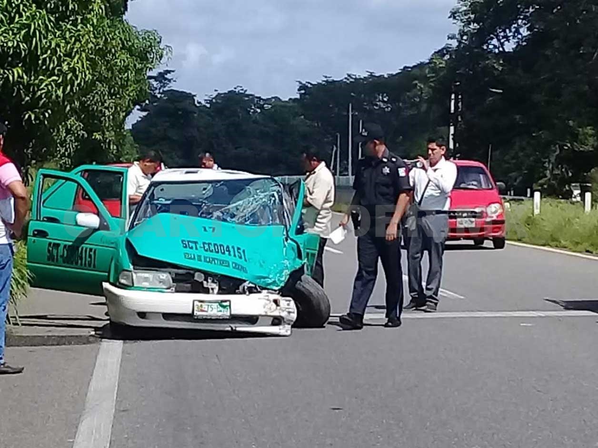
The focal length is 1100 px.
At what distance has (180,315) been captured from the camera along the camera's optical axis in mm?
10016

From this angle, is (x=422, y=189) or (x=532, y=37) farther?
(x=532, y=37)

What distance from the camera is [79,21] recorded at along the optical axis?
512 inches

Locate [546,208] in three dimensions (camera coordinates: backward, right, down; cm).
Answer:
(-2650, 596, -37)

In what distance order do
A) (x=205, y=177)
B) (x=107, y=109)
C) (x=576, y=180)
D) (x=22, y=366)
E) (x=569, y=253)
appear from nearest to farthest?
1. (x=22, y=366)
2. (x=205, y=177)
3. (x=569, y=253)
4. (x=107, y=109)
5. (x=576, y=180)

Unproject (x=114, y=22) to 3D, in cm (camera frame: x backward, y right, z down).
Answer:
(-2547, -426, -467)

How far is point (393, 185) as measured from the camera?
36.6ft

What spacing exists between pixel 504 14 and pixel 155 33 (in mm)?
33138

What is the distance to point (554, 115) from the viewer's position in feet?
181

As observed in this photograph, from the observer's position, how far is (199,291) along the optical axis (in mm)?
10117

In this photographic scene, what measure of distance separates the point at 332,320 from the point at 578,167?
147 feet

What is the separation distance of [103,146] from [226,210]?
19083mm

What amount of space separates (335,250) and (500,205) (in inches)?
138

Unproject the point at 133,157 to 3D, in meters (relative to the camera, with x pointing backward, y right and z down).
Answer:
(-40.91, -6.14, -2.48)

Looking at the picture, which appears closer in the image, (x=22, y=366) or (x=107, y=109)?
(x=22, y=366)

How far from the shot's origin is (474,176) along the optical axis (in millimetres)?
23531

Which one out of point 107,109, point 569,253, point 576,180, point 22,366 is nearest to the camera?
point 22,366

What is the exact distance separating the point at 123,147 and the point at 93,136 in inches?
254

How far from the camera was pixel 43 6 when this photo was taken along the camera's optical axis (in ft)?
41.1

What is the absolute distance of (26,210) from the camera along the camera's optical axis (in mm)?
8359

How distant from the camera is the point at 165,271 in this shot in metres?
10.2

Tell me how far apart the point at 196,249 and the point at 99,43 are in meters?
4.71

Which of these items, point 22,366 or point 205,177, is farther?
point 205,177
